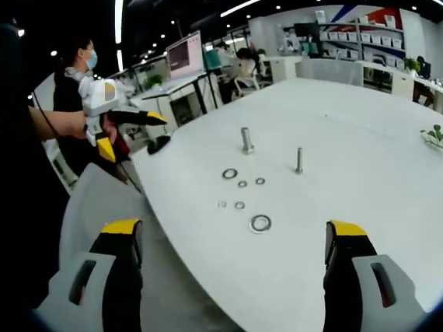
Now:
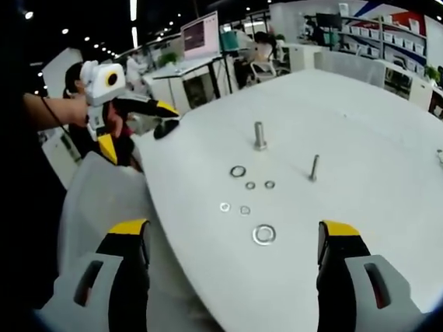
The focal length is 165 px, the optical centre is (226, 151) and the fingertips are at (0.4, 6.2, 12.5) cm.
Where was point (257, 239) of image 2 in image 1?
[253, 229]
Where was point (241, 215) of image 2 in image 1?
[236, 210]
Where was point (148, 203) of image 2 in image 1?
[148, 213]
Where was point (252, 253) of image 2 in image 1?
[249, 241]
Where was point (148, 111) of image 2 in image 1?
[139, 121]
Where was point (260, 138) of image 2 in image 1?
[248, 142]
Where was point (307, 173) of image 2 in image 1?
[293, 167]
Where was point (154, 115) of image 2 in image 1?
[144, 130]
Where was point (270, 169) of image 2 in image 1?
[259, 168]
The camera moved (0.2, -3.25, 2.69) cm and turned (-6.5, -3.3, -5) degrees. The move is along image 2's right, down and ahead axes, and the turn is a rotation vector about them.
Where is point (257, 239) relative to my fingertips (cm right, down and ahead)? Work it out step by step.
Match in image 1: (253, 229)
Lens distortion: too large to triangulate
Depth ≈ 21.8 cm
Right of the camera ≈ 4.6 cm
Down from the camera ≈ 13.2 cm
From the fingertips = (right, down, depth) - fingertips = (4.6, 13.2, 21.8) - (0.4, 6.2, 12.5) = (4.2, 7.0, 9.3) cm
Between the fingers? no
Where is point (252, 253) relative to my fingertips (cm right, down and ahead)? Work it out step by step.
Match in image 1: (249, 241)
Lens distortion: too large to triangulate
Depth ≈ 20.3 cm
Right of the camera ≈ 3.7 cm
Down from the camera ≈ 14.6 cm
From the fingertips = (right, down, depth) - fingertips = (3.7, 14.6, 20.3) - (0.4, 6.2, 12.5) = (3.3, 8.4, 7.8) cm
Between the fingers? no
